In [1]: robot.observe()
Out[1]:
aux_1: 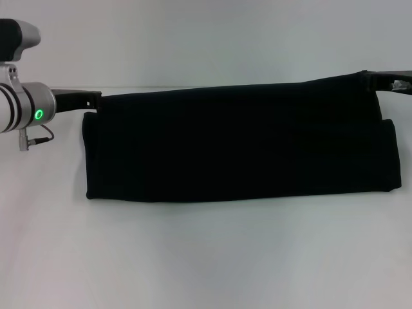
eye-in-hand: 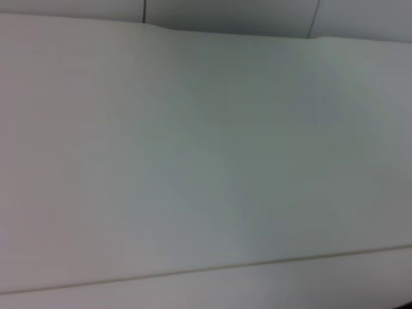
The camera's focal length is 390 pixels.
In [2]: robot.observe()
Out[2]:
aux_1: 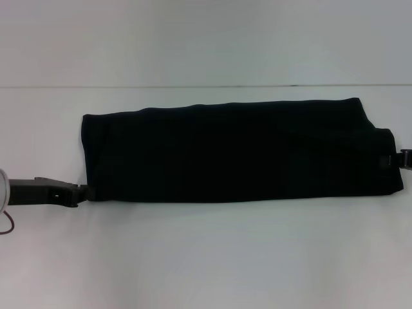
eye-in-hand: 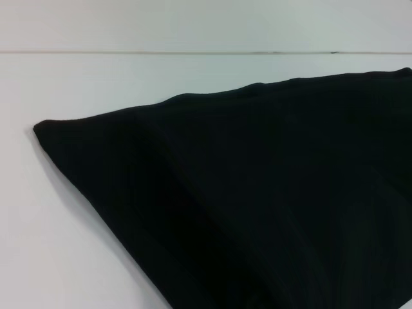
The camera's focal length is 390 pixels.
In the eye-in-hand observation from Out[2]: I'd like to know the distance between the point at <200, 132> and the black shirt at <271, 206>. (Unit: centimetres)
A straight line from the point at <200, 132> to the black shirt at <271, 206> would be 8.1 cm long.
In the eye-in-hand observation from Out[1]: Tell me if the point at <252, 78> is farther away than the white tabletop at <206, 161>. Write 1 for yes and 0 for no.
1
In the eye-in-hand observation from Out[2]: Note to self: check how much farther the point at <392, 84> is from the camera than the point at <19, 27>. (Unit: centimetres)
The front-to-back separation from the point at <19, 27> back to the point at <392, 84> is 18.2 cm.
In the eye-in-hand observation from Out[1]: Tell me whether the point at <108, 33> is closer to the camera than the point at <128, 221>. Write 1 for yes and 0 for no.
0
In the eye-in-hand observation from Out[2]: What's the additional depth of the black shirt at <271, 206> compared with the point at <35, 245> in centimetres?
The extra depth of the black shirt at <271, 206> over the point at <35, 245> is 7.4 cm.
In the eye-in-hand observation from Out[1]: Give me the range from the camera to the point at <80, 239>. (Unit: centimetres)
Measured from the camera, the point at <80, 239> is 31.6 cm away.
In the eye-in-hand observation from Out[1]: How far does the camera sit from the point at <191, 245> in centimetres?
The depth of the point at <191, 245> is 32.9 cm.
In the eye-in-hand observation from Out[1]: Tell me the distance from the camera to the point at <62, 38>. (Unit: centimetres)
The point at <62, 38> sits 65.2 cm from the camera.
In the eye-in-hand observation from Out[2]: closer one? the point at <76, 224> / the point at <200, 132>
In the depth comparison of the point at <76, 224> and the point at <200, 132>, the closer one is the point at <76, 224>.
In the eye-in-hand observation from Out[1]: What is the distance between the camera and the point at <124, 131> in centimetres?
The point at <124, 131> appears at a camera distance of 45.5 cm.
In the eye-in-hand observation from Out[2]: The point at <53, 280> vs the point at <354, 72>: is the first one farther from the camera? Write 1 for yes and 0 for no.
0
